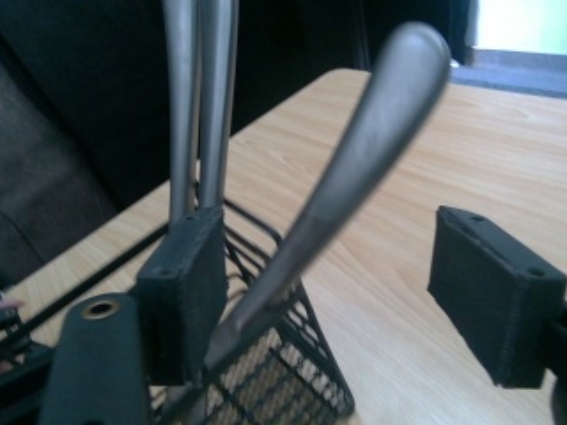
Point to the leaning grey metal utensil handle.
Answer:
(364, 140)

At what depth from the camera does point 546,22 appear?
1.430 m

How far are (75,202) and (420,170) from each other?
1058mm

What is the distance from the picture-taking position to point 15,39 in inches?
35.48

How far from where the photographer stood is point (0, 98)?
923 millimetres

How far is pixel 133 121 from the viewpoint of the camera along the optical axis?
113.0 centimetres

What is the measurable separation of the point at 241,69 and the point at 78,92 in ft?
1.659

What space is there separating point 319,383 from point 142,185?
44.07 inches

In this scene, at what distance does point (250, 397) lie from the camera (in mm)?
234

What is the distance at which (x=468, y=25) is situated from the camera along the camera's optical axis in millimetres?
1662

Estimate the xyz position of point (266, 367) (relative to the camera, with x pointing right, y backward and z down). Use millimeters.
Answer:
(-10, -243, 98)

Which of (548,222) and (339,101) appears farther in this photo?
(339,101)

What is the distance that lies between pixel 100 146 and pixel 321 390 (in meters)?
1.071

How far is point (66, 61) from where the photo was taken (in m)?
0.976

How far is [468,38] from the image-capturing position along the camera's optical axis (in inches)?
66.84

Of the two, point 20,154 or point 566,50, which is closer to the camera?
point 20,154

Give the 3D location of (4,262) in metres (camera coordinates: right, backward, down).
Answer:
(-0.746, -1.047, 0.135)

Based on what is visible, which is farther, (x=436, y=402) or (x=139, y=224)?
(x=139, y=224)
